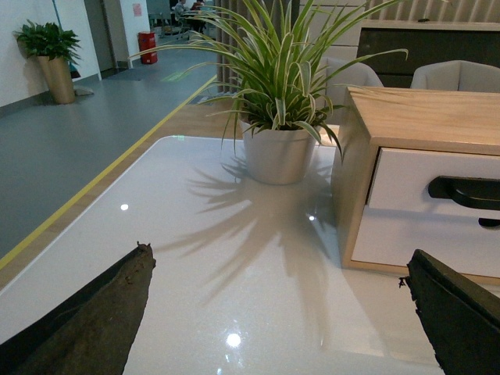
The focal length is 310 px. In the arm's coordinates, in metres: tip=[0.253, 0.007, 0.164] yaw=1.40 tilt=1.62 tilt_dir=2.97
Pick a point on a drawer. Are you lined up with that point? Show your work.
Drawer: at (405, 172)
Spot straight below the gripper: below the picture
Offset right in the picture ≈ 0.173 m
Offset up in the picture ≈ 0.245 m
Picture right, in the arm's axes = (cos(yaw), sin(yaw)) = (cos(1.40), sin(1.40)) = (0.170, 0.985)
Picture up, in the arm's axes = (-sin(yaw), cos(yaw)) = (-0.985, 0.170)
Move = offset right × picture right + offset up × picture up = 0.173 × (0.170, 0.985) + 0.245 × (-0.985, 0.170) = (-0.212, 0.212) m
New position = tip + move = (0.253, 0.007) + (-0.212, 0.212) = (0.041, 0.219) m
Length of the move = √((-0.212)² + 0.212²) = 0.300 m
Lined up (within 0.02 m)? 0.300 ≥ 0.02, so no
